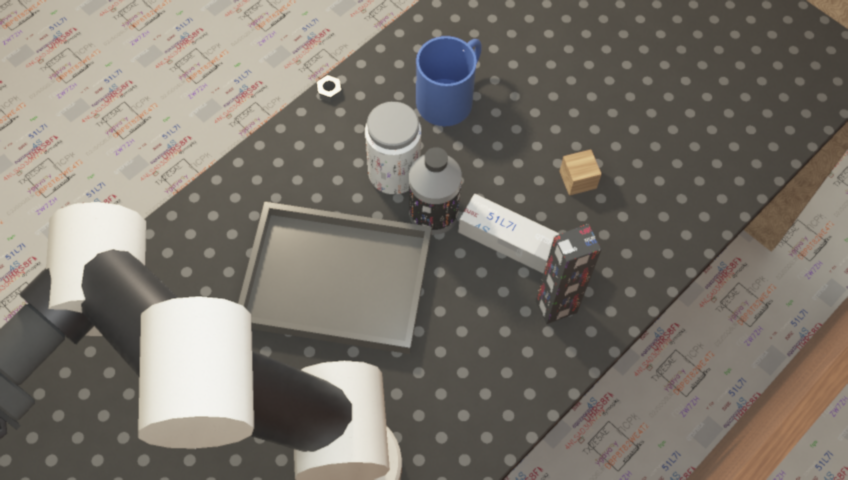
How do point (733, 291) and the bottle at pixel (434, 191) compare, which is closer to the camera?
bottle at pixel (434, 191)
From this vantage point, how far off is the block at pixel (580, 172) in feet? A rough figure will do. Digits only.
5
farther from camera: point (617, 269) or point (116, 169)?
point (116, 169)
